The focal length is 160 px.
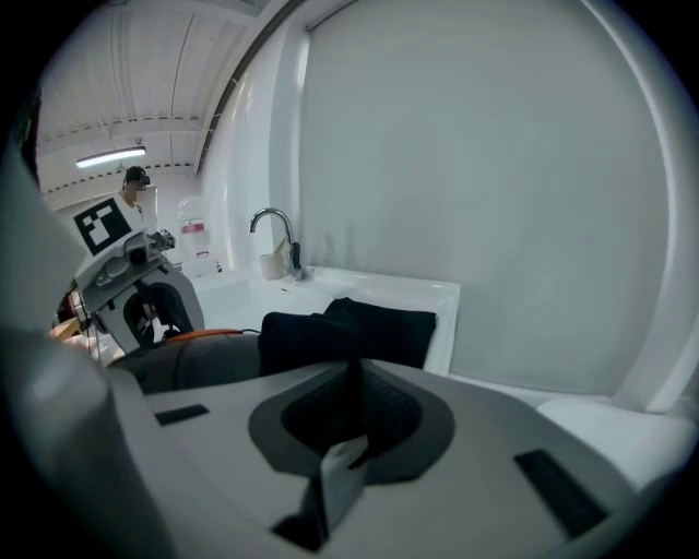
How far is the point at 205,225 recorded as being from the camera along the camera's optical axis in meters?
1.023

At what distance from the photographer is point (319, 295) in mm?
462

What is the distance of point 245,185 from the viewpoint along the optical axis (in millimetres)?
842

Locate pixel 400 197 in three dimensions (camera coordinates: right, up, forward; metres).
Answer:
(0.155, 0.260, 0.502)

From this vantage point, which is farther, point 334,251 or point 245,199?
point 245,199

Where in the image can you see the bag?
(371,322)

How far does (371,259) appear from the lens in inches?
24.20

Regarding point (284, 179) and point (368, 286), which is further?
point (284, 179)

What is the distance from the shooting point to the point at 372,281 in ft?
1.544

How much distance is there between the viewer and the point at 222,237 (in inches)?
46.58

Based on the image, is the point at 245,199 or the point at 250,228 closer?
the point at 250,228

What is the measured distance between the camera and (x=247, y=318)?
588mm

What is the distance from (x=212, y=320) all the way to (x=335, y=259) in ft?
1.938

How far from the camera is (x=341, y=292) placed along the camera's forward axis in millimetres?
450

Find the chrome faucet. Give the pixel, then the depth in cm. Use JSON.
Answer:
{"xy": [295, 258], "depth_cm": 50.4}

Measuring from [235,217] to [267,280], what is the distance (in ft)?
2.613

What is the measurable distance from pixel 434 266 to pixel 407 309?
0.212 m

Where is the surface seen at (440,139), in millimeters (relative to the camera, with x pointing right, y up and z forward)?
(266, 415, 379)

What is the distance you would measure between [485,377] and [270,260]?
35.42 inches
